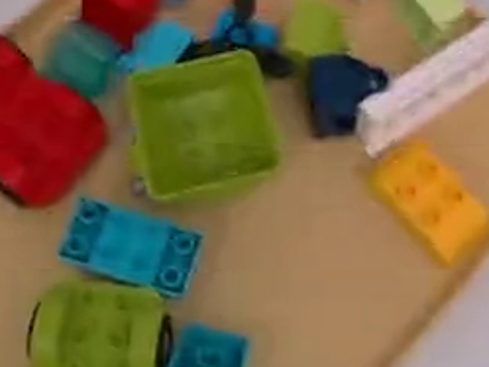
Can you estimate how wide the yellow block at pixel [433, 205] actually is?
Probably around 0.036 m.
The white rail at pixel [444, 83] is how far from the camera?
Depth: 0.379 m.
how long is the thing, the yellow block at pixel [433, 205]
About 0.060 m, I think.
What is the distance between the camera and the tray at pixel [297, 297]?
It's about 0.373 m away.
